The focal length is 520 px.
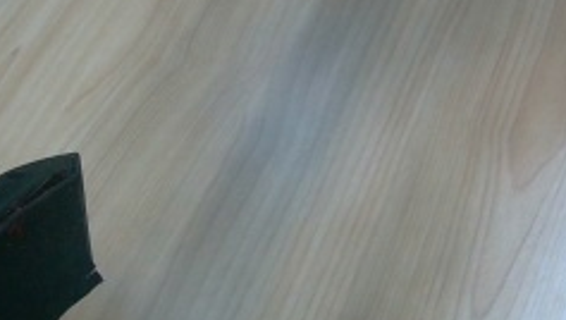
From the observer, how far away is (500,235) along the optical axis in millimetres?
211

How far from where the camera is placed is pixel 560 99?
0.232 m

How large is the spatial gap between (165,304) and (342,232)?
0.082m

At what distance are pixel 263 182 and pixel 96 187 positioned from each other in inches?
3.30

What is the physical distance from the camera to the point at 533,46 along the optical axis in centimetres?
24.6

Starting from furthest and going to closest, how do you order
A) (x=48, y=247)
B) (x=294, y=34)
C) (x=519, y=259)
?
(x=294, y=34) → (x=519, y=259) → (x=48, y=247)

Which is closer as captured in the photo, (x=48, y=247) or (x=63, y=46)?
(x=48, y=247)

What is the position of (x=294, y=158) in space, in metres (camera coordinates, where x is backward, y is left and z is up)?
(-0.241, -0.006, 0.000)

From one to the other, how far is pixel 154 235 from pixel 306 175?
75 millimetres

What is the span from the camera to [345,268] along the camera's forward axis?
0.709ft

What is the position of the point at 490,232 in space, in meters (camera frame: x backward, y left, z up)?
(-0.212, -0.085, -0.030)

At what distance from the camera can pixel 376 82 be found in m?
0.252

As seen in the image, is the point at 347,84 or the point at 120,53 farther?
the point at 120,53

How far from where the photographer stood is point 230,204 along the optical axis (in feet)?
0.778

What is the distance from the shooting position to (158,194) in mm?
246

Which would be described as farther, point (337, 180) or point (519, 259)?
point (337, 180)

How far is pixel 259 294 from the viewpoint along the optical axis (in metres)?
0.217

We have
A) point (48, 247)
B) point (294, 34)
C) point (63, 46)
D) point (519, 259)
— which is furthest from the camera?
point (63, 46)

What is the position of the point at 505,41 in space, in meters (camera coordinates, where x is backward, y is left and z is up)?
(-0.250, -0.107, 0.057)

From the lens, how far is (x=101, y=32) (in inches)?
11.65

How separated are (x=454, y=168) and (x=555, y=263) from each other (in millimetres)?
54

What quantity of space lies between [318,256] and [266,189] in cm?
4.0

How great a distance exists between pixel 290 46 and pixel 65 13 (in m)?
0.142
